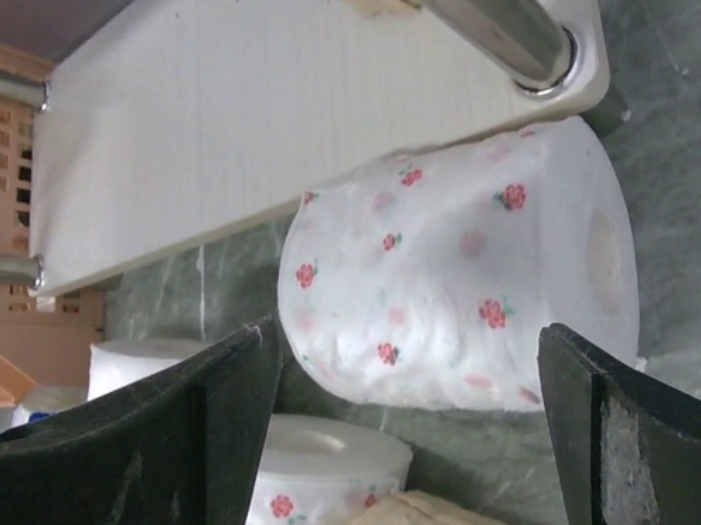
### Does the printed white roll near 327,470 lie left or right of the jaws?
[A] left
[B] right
A

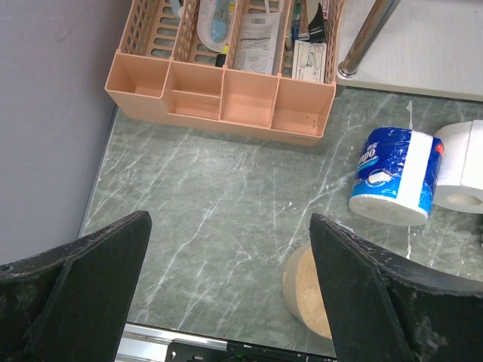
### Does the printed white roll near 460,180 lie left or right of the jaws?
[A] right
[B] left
A

